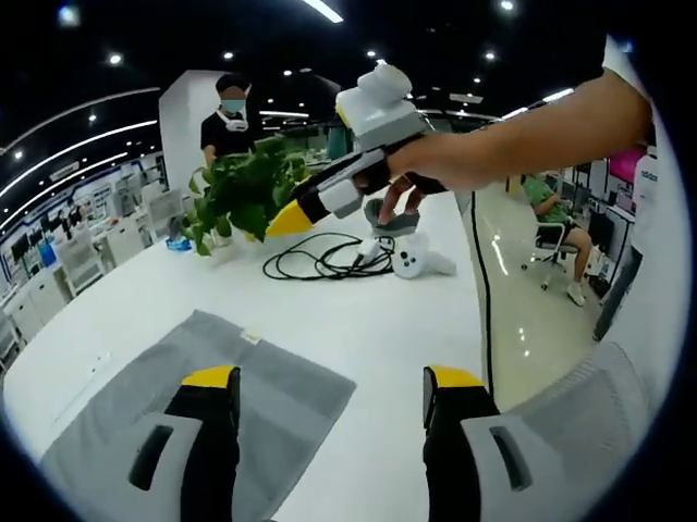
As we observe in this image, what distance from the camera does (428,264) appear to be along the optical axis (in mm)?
434

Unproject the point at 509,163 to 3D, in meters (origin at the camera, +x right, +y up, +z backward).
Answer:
(0.146, 0.088, -0.146)

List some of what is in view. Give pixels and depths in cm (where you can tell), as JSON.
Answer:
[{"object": "plant", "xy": [240, 190], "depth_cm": 47.7}, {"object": "towel", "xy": [289, 386], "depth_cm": 25.5}, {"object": "white controller", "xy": [419, 261], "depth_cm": 43.2}, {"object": "black coiled cable", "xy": [321, 259]}, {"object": "masked person", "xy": [229, 120], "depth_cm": 113.6}]

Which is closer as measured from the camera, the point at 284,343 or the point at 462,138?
the point at 462,138

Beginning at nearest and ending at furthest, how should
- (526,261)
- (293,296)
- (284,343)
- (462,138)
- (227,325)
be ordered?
1. (462,138)
2. (284,343)
3. (227,325)
4. (293,296)
5. (526,261)

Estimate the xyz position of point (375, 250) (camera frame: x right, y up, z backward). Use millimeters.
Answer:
(74, 32, -501)

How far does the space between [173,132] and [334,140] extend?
2.763 m

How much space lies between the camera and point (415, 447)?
172mm

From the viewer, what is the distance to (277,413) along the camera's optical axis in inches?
8.66

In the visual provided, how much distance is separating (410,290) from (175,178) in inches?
146.34

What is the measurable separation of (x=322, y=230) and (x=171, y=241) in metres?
0.574

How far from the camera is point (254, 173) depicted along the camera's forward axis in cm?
46.2

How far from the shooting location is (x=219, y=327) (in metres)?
0.351

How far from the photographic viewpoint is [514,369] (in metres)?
1.028

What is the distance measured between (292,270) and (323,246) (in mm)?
131

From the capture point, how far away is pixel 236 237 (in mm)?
732

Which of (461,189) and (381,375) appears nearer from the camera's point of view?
(461,189)

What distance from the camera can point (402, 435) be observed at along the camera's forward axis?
0.188m
